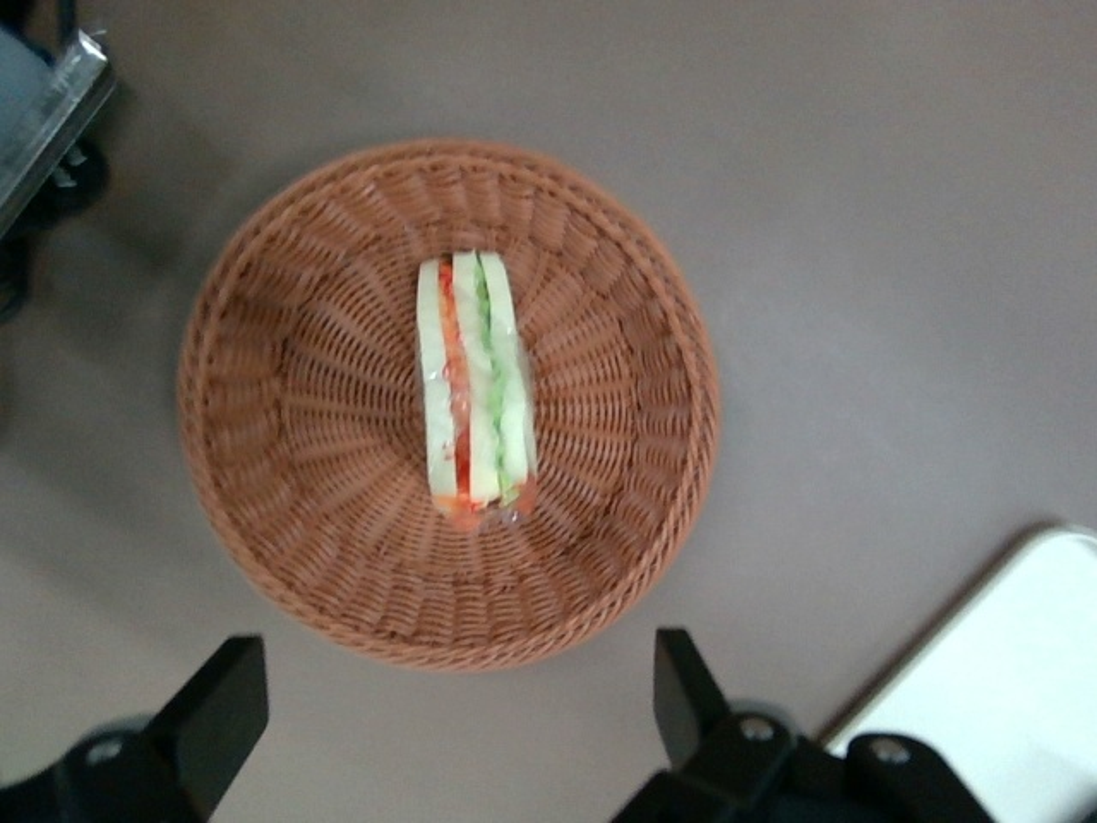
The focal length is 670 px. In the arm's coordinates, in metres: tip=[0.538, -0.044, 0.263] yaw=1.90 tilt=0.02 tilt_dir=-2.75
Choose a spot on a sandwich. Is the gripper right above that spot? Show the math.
Sandwich: at (473, 388)
Spot straight below the gripper: (525, 492)
Error right in the picture ≈ -0.023 m
Error up in the picture ≈ 0.046 m
Picture right, in the arm's axes = (cos(yaw), sin(yaw)) = (cos(1.90), sin(1.90)) = (-0.323, 0.946)
Picture up, in the arm's axes = (-sin(yaw), cos(yaw)) = (-0.946, -0.323)
Move = error right × picture right + error up × picture up = -0.023 × (-0.323, 0.946) + 0.046 × (-0.946, -0.323) = (-0.036, -0.037) m
New position = tip + move = (0.538, -0.044) + (-0.036, -0.037) = (0.502, -0.081) m
Length of the move = √((-0.036)² + (-0.037)²) = 0.052 m
Lined up (within 0.02 m)? 0.052 ≥ 0.02, so no
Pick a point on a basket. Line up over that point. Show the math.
Basket: at (311, 515)
Spot straight below the gripper: (525, 492)
Error right in the picture ≈ -0.132 m
Error up in the picture ≈ -0.035 m
Picture right, in the arm's axes = (cos(yaw), sin(yaw)) = (cos(1.90), sin(1.90)) = (-0.323, 0.946)
Picture up, in the arm's axes = (-sin(yaw), cos(yaw)) = (-0.946, -0.323)
Move = error right × picture right + error up × picture up = -0.132 × (-0.323, 0.946) + (-0.035) × (-0.946, -0.323) = (0.076, -0.114) m
New position = tip + move = (0.538, -0.044) + (0.076, -0.114) = (0.614, -0.158) m
Length of the move = √(0.076² + (-0.114)²) = 0.137 m
Lined up before the move (within 0.02 m)? 0.137 ≥ 0.02, so no
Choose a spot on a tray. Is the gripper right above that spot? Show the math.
Tray: at (1013, 686)
Spot straight below the gripper: (525, 492)
Error right in the picture ≈ 0.323 m
Error up in the picture ≈ -0.172 m
Picture right, in the arm's axes = (cos(yaw), sin(yaw)) = (cos(1.90), sin(1.90)) = (-0.323, 0.946)
Picture up, in the arm's axes = (-sin(yaw), cos(yaw)) = (-0.946, -0.323)
Move = error right × picture right + error up × picture up = 0.323 × (-0.323, 0.946) + (-0.172) × (-0.946, -0.323) = (0.058, 0.361) m
New position = tip + move = (0.538, -0.044) + (0.058, 0.361) = (0.596, 0.317) m
Length of the move = √(0.058² + 0.361²) = 0.366 m
Lined up (within 0.02 m)? 0.366 ≥ 0.02, so no
